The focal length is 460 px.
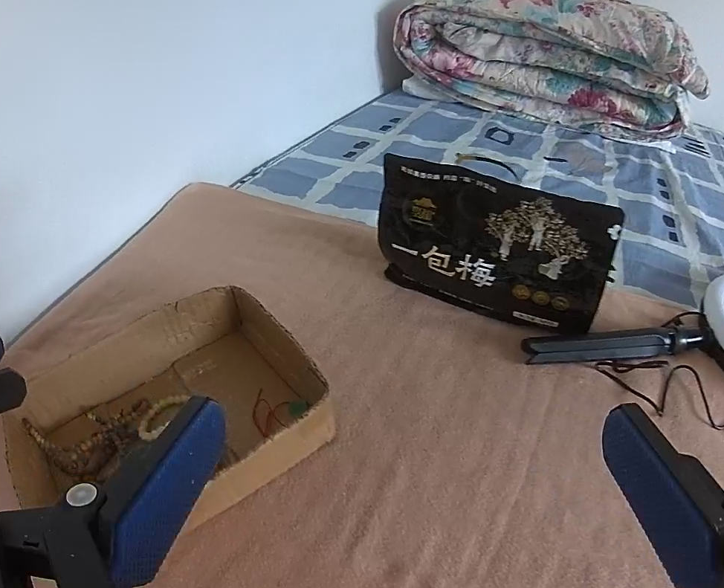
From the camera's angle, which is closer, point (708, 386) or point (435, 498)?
point (435, 498)

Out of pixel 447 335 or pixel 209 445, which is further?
pixel 447 335

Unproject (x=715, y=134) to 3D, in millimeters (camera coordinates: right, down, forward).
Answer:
(1067, -476, 1021)

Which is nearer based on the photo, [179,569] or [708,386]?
[179,569]

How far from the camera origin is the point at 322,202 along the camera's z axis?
2.199 ft

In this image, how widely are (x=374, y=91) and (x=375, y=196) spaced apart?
1.808ft

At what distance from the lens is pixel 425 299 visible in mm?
492

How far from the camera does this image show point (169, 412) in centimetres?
37.7

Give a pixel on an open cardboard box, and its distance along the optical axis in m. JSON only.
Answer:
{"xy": [287, 438], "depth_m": 0.309}

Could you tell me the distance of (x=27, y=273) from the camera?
45.1cm

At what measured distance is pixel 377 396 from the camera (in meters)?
0.40

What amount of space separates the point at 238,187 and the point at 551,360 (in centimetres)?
54.9

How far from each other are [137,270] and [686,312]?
67.5 centimetres

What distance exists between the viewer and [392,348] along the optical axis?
1.449 feet

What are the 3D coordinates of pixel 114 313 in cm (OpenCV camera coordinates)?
(-29.0, 2.6, 47.9)

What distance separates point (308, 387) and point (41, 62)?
1.503 ft

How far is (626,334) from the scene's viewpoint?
0.40 meters

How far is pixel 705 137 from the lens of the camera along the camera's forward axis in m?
0.99
